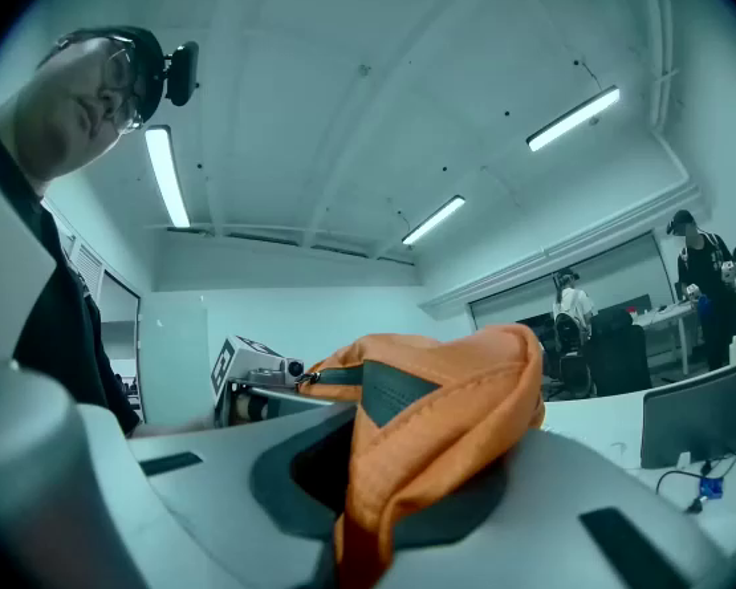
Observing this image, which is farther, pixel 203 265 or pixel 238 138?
pixel 203 265

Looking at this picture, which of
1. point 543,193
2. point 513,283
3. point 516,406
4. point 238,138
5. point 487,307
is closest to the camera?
point 516,406

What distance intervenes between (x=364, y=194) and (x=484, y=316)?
3018 mm

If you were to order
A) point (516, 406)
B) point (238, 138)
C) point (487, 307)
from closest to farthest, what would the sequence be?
point (516, 406) → point (238, 138) → point (487, 307)

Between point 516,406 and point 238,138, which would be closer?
point 516,406

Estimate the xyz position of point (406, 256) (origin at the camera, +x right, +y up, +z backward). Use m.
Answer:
(0.814, 0.808, -4.178)

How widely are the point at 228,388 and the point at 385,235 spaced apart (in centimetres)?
355.4

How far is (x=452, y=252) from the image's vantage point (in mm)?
3567

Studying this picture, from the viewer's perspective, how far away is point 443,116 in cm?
163.0

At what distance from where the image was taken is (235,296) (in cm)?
248.4

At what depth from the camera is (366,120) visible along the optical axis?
152.7cm

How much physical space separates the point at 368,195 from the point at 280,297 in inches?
74.39

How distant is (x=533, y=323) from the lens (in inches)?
105.09

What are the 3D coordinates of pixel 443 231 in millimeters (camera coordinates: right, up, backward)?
(1388, 1175, -3472)

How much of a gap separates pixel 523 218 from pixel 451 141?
164.8 cm

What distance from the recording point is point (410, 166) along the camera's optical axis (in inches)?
88.78

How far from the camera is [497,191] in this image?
8.413 feet

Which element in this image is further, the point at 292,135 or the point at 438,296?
the point at 438,296

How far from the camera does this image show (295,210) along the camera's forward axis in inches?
105.29

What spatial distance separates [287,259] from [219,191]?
1359 millimetres

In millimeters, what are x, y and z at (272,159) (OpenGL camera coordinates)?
(-1090, 1504, -1923)

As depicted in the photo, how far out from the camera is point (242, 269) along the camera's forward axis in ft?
8.750

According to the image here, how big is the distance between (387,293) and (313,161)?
2.420 m
